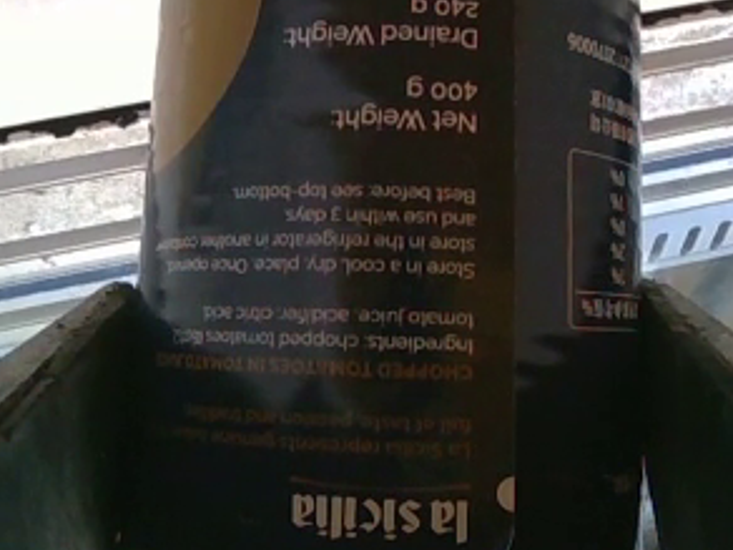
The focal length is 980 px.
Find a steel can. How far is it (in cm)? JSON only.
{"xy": [387, 262], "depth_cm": 10.8}
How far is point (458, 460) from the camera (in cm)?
10.4
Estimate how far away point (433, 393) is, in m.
0.105
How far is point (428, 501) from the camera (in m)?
0.103
